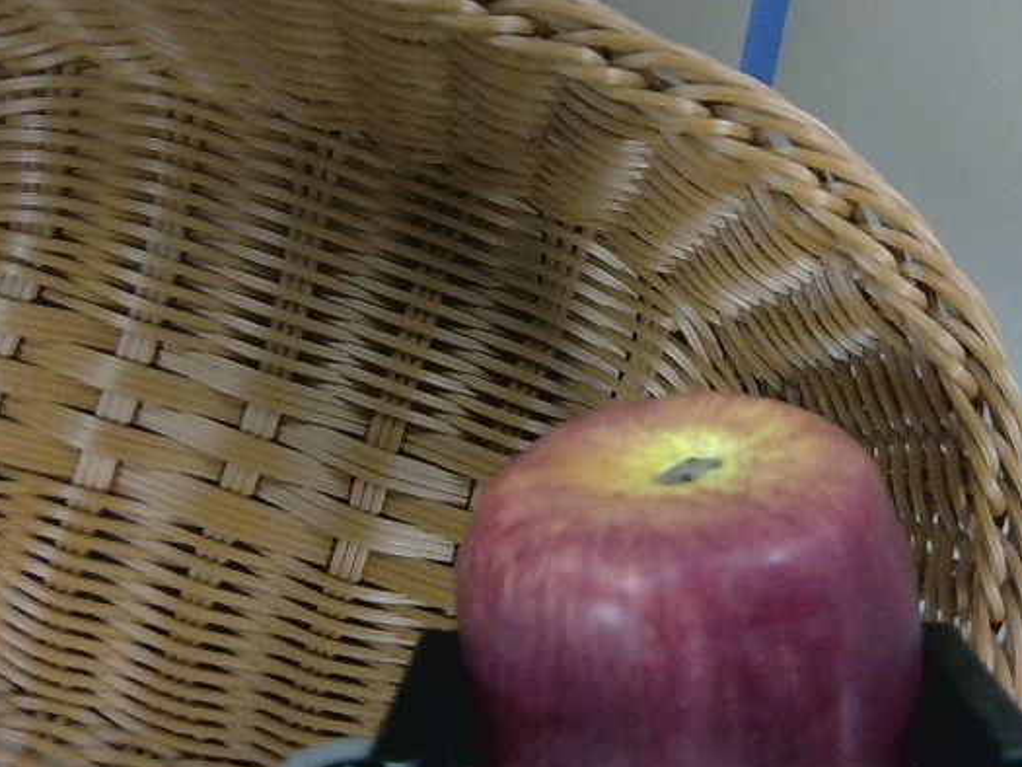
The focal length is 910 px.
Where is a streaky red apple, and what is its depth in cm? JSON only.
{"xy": [688, 620], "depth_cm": 12.4}
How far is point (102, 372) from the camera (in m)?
0.226
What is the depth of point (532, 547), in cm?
13.9
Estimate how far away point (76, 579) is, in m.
0.230
